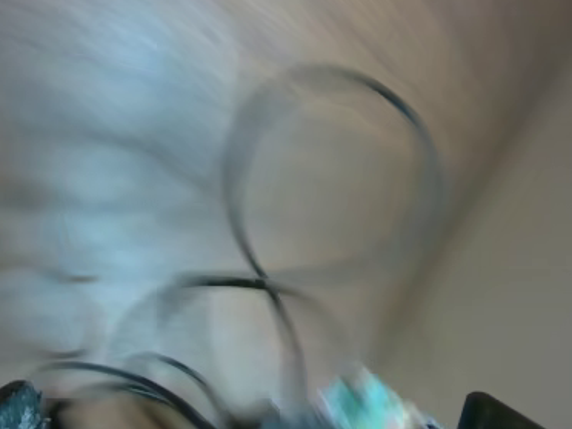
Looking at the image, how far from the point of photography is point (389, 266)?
25.40 inches

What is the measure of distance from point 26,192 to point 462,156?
52.8cm

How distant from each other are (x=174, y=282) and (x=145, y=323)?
0.032 m

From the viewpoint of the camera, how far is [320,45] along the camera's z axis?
285 mm

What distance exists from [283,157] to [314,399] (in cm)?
52.7

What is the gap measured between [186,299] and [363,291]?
1.108 feet

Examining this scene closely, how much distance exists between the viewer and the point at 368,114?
373 mm

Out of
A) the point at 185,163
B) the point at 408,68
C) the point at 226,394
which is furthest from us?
the point at 226,394

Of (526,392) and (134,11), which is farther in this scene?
(526,392)

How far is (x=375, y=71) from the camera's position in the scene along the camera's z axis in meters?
0.347

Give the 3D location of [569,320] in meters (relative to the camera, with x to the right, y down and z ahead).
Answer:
(0.441, 0.166, 0.794)

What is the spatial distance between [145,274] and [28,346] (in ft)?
0.229

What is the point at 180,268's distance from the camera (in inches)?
11.78

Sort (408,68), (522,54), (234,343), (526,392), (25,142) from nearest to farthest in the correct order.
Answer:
(25,142)
(408,68)
(234,343)
(522,54)
(526,392)

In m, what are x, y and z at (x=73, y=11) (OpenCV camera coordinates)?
(-0.073, -0.070, 0.169)

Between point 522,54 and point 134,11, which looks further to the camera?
point 522,54

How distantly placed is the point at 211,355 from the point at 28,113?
0.887ft

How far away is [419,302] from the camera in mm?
917

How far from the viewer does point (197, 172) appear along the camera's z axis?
0.264 m

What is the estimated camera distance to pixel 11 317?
8.66 inches

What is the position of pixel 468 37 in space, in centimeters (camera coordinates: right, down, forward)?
(15.2, -14.8, 43.3)

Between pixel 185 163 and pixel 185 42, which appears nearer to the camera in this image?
pixel 185 42

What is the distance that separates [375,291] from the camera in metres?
0.661
